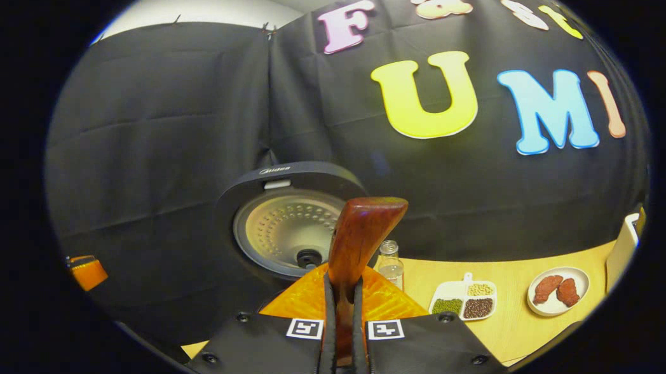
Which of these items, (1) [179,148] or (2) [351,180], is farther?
(1) [179,148]

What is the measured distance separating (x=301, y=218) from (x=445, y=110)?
1.921 feet

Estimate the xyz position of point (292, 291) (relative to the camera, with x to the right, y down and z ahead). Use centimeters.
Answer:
(-2.4, 6.8, 10.2)

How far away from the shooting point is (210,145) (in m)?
0.73

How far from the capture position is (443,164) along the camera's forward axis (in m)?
0.58

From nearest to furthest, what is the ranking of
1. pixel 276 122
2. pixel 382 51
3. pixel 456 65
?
pixel 456 65 < pixel 382 51 < pixel 276 122

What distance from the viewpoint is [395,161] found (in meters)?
0.66

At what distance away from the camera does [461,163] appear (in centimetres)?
54.8

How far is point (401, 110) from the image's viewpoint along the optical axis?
609mm

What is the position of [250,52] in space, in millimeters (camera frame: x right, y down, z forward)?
(-506, -878, 863)

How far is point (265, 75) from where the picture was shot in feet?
3.09

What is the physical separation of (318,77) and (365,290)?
0.92 metres

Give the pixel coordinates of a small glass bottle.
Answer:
(391, 265)

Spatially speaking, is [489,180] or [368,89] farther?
[368,89]

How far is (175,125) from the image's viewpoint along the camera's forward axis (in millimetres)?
611

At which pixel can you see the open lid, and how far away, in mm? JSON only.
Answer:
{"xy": [290, 224], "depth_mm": 281}

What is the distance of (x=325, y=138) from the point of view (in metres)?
0.79

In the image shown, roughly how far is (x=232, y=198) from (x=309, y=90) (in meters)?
0.77

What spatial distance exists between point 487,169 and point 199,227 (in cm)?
104.9
